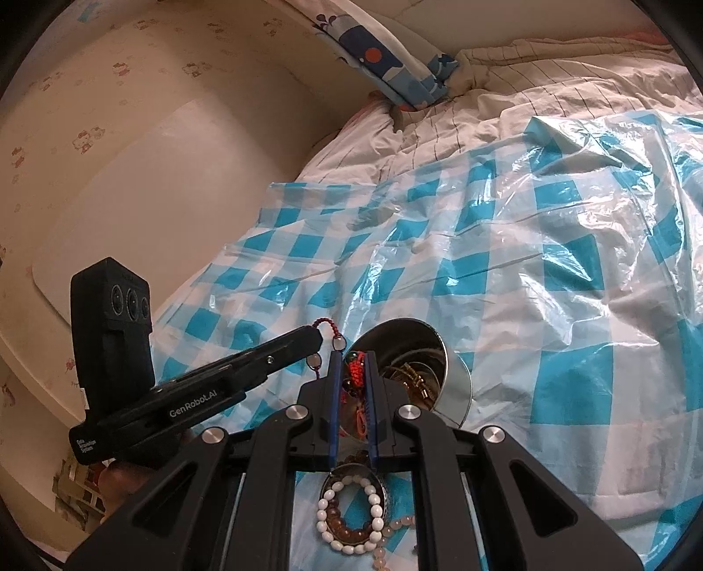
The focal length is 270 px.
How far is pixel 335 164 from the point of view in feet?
2.090

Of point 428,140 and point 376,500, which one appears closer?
point 376,500

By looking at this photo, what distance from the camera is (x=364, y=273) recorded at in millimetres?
342

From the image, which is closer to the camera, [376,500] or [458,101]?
[376,500]

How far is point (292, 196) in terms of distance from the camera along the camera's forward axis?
2.000ft

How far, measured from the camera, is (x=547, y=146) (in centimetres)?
27.3

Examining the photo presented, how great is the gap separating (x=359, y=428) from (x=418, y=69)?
0.907 m

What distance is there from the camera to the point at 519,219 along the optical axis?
0.243 meters

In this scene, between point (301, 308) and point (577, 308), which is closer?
point (577, 308)

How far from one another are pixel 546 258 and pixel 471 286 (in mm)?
77

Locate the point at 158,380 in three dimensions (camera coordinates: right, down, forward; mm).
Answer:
(-334, 146, 360)

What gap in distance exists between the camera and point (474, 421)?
0.157m

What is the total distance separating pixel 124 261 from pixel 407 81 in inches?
39.45

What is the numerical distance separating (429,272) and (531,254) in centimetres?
11.1

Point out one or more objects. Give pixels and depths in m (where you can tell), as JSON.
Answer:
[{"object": "metal tin", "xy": [444, 382], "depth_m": 0.147}, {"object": "white bead bracelet", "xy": [349, 514]}]

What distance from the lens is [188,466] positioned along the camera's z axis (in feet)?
0.170

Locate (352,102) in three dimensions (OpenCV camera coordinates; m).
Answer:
(-0.002, -0.831, 0.957)

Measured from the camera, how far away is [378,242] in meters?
0.394
